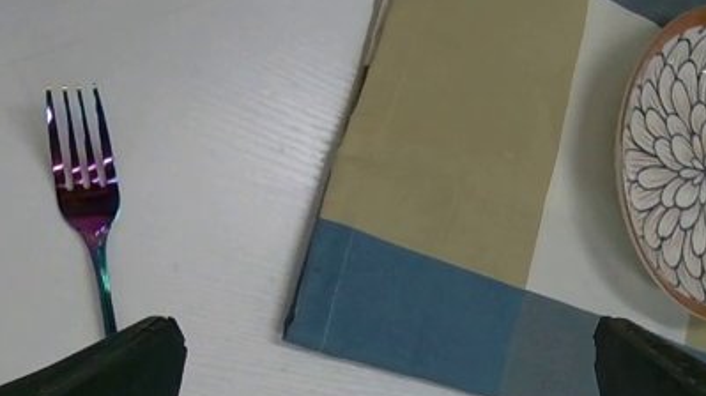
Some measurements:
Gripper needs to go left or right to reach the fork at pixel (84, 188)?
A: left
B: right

A

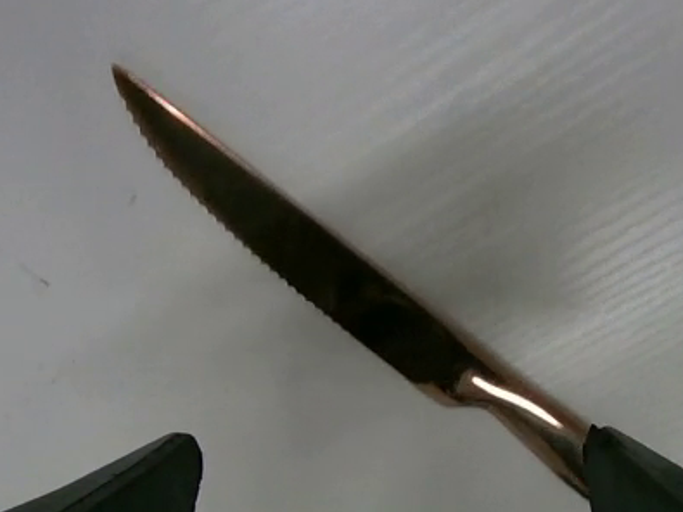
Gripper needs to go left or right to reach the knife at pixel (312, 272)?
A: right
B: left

B

